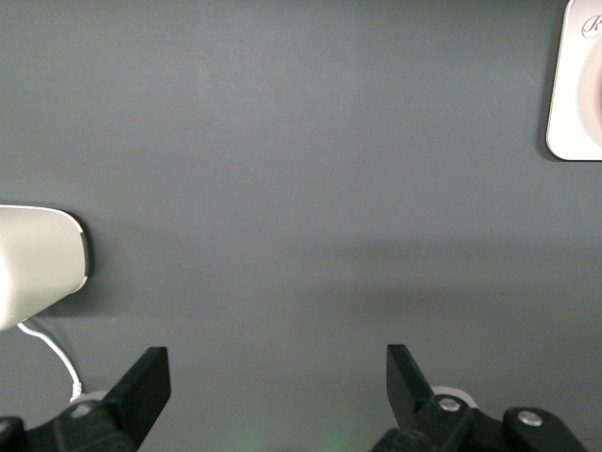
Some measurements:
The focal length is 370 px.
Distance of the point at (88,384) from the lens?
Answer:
Around 62.4 cm
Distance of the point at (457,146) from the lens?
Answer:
Around 52.2 cm
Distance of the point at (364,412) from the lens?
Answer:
Around 61.6 cm
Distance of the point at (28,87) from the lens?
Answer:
Around 52.3 cm
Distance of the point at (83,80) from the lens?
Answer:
Around 51.9 cm
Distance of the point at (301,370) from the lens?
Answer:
Around 60.4 cm
